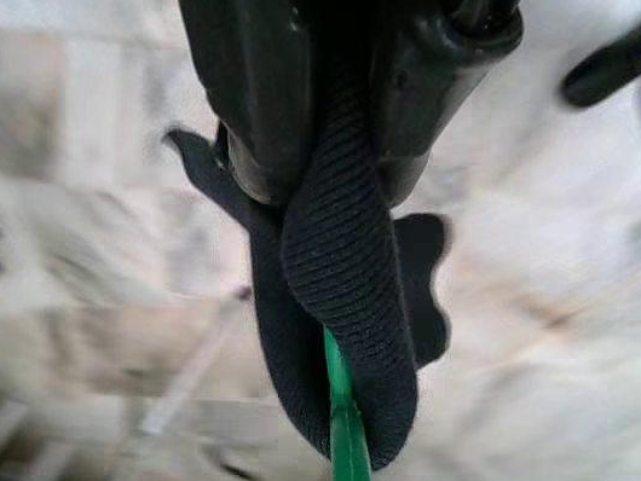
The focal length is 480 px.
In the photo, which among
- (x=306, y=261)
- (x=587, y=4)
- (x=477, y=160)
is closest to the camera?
(x=306, y=261)

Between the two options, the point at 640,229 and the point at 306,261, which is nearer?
the point at 306,261

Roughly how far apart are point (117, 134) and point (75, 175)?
13.8 cm

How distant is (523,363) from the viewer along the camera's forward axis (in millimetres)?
1060

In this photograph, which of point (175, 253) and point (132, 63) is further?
point (175, 253)

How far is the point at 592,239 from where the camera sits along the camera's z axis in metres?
0.899

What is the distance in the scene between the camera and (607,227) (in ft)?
2.897

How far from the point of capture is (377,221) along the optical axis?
0.077m

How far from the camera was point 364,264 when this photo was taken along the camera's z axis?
0.074 metres

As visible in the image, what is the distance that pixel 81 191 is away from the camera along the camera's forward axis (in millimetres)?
939

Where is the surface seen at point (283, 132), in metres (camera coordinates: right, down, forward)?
(-0.005, -0.014, 0.062)

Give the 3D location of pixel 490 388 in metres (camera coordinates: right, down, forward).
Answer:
(0.383, 0.335, 1.106)

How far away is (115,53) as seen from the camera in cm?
79.1

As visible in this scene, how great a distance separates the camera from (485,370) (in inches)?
42.53

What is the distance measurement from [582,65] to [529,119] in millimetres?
106

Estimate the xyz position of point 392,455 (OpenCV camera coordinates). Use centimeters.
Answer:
(1.7, 5.1, 11.5)

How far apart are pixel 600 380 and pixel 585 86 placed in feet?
2.220

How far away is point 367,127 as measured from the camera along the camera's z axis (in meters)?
0.073

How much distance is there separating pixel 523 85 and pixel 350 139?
0.785 meters

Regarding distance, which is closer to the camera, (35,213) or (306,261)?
(306,261)

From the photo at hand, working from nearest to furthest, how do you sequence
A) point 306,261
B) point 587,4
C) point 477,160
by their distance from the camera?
point 306,261
point 587,4
point 477,160

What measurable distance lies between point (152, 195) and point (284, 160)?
36.43 inches

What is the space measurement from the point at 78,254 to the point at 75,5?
508 millimetres
